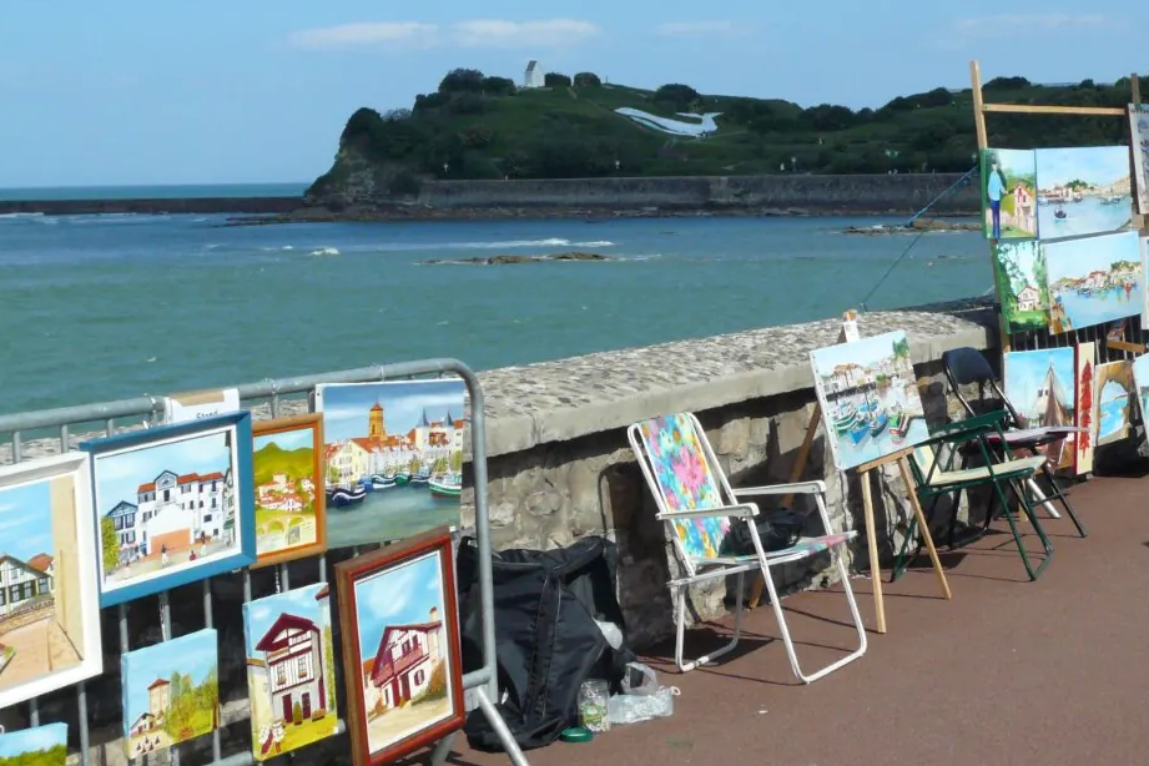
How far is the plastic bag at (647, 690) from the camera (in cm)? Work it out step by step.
Opposite edges: (611, 695), (677, 695)
Actual size ≈ 21.9 cm
Size in pixels = 677 − 611 = 66 px
Focal length ≈ 1700 px
Distance = focal length × actual size ÷ size in pixels = 1700 × 21.9 ÷ 66 = 564.1 cm
